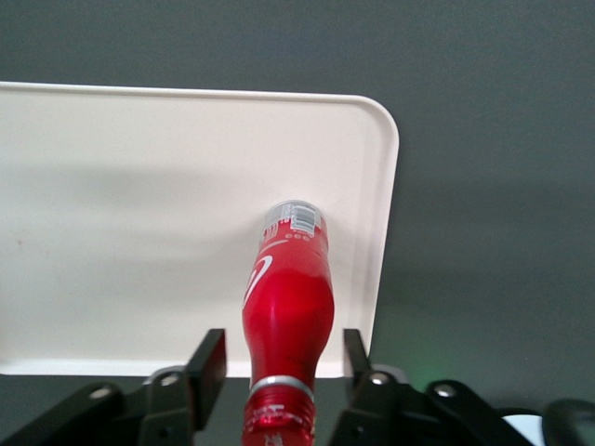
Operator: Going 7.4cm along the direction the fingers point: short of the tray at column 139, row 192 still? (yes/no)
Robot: yes
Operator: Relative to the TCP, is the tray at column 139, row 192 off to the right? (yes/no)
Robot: no
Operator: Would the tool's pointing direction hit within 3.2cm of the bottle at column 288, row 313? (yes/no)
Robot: yes
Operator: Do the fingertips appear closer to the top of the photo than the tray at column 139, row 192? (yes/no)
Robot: no
